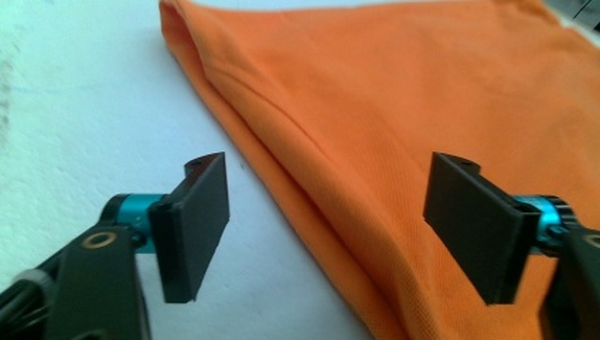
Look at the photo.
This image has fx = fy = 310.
Work out how far the surface at (215, 88) is from the camera's viewpoint. Use a full sentence.
=> From the lens, the surface at (215, 88) is about 17.1 centimetres away.
What is the depth value of the surface at (225, 106)? Use a full sentence.
=> By my estimate, the surface at (225, 106) is 16.5 centimetres from the camera.
Which one is farther, camera-wise: the surface at (416, 119) or the surface at (382, 298)? Use a full sentence.
=> Checking the surface at (416, 119) against the surface at (382, 298), the farther from the camera turns out to be the surface at (416, 119).
How far into the scene is the surface at (220, 58), counting from the camera? Use a full sentence.
=> The camera sees the surface at (220, 58) at a depth of 17.0 centimetres.
How far apart, point to point, are the surface at (215, 88) and the surface at (220, 58)? Use a full sentence.
=> The direct distance between the surface at (215, 88) and the surface at (220, 58) works out to 1.7 centimetres.
From the camera, how far is the surface at (450, 265)? Use a full sentence.
=> Seen from the camera, the surface at (450, 265) lies at a depth of 12.2 centimetres.
